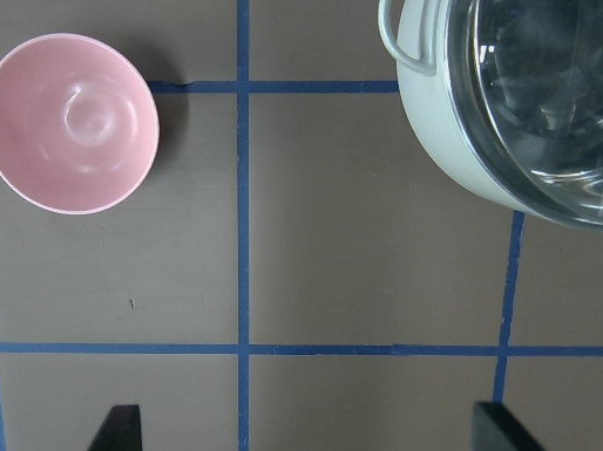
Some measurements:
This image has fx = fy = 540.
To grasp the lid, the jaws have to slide right.
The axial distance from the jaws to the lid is 25.7cm.
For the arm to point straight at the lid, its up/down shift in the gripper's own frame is 15.8cm up.
